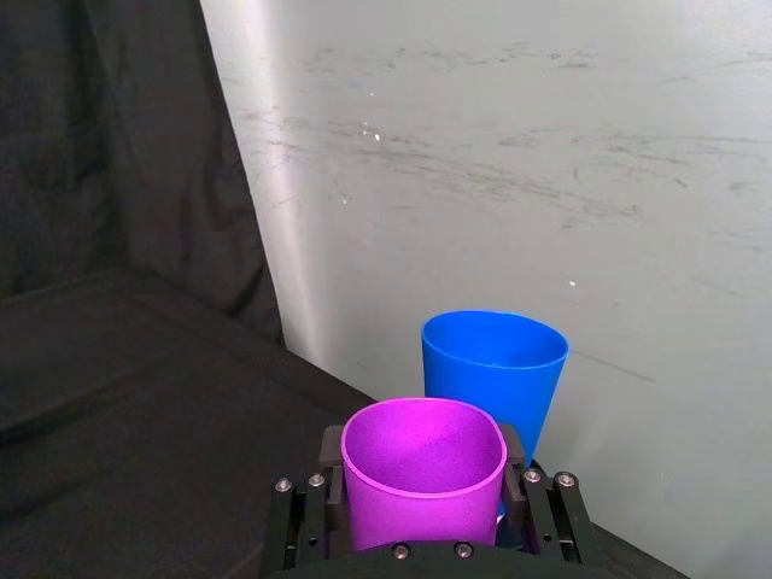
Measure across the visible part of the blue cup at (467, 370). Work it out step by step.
True size ~ 5.8 cm
Edge pixels: (423, 355), (551, 399)
Size in pixels = sqrt((551 - 423)**2 + (399 - 355)**2) = 135 px
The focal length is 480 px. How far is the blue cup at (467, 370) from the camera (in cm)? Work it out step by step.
Distance = focal length * true size / size in pixels = 480 * 5.8 / 135 = 20.6 cm
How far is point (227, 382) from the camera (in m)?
0.480
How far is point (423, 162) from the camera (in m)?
0.658
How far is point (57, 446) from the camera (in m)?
0.404
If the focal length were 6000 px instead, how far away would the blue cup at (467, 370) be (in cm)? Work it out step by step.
Distance = focal length * true size / size in pixels = 6000 * 5.8 / 135 = 257.8 cm
